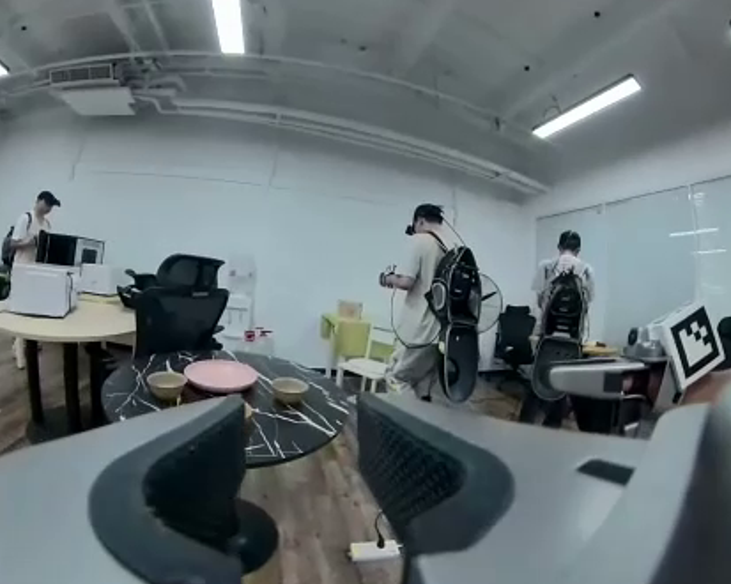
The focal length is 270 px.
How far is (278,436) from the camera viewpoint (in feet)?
1.936

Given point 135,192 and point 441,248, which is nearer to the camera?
point 441,248

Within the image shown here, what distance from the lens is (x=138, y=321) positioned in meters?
0.803

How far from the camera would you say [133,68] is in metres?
1.557

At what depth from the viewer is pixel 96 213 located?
2009 millimetres

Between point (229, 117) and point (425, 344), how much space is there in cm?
279.9

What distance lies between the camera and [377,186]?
10.558ft

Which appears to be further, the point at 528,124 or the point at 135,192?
the point at 528,124

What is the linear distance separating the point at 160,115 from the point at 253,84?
49.40 inches

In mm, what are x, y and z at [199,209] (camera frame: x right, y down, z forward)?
(-1805, -913, 2474)

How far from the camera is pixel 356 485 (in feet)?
4.408

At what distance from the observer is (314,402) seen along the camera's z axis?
817mm

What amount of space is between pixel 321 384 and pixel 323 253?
7.158 feet

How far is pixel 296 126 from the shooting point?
2454mm

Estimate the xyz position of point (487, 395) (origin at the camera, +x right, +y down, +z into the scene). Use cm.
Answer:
(146.7, 121.2, 309.7)

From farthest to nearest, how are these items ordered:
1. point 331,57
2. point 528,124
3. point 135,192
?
point 528,124, point 331,57, point 135,192

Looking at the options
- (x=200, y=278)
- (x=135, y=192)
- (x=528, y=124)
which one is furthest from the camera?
(x=528, y=124)

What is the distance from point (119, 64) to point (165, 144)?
3.472ft

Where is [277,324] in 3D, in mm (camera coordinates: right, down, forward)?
(-961, 375, 2828)

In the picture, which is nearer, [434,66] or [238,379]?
[238,379]

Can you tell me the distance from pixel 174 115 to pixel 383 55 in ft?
8.662

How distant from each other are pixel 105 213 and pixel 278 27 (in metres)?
2.884

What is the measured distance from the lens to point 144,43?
56.81 inches
